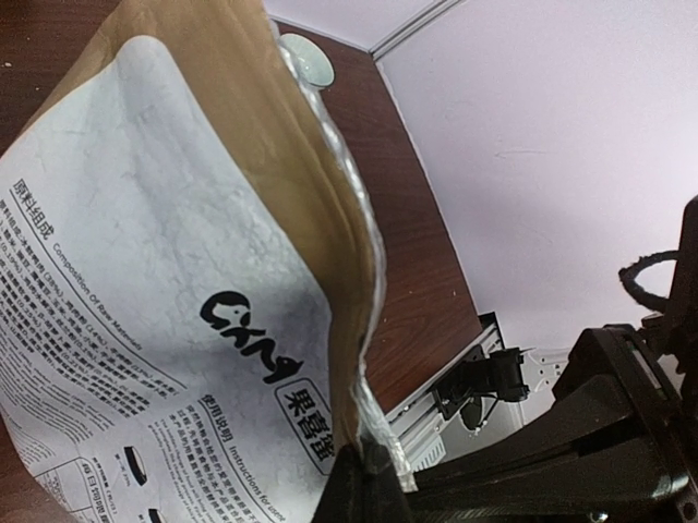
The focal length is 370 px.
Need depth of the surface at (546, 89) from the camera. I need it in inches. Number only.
24.4
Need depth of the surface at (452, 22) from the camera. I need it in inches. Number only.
27.6
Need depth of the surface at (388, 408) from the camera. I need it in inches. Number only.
19.3
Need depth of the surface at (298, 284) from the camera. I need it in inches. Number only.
4.0
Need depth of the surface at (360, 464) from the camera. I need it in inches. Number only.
3.1
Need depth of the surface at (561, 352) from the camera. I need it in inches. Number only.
19.7
